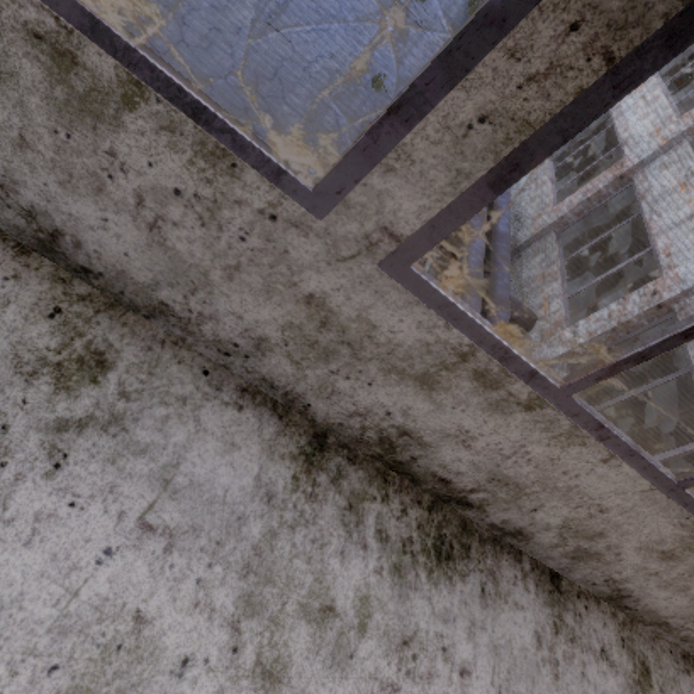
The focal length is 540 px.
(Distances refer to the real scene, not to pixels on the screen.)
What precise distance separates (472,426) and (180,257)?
1179 mm

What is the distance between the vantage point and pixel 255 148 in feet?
4.54

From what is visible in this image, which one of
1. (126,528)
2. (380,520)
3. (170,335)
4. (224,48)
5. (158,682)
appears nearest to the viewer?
(158,682)

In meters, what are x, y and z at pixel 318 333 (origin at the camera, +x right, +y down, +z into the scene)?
(-0.09, -0.05, 1.83)

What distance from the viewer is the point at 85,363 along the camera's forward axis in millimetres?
1787

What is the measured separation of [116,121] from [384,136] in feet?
2.28

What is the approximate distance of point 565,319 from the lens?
1109cm

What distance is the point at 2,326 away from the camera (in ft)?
5.55

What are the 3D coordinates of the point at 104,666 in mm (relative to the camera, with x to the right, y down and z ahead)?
(-599, 794, 1487)

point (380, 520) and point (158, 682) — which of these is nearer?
point (158, 682)

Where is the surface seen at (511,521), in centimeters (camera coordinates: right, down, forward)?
(76, 79, 247)

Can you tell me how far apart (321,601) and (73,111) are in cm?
166

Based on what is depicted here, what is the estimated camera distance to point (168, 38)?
33.8 feet

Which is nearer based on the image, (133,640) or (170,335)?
(133,640)

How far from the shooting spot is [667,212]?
10094 mm

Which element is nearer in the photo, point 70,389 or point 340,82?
point 70,389

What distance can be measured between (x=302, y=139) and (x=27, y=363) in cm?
1081

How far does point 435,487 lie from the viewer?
2.39 metres

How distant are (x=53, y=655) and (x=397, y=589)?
1.14 m

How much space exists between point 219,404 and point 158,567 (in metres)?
0.56

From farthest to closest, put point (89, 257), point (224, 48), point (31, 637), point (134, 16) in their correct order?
point (224, 48), point (134, 16), point (89, 257), point (31, 637)

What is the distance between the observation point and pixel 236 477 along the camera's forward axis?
1922 mm

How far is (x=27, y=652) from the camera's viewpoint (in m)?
1.41
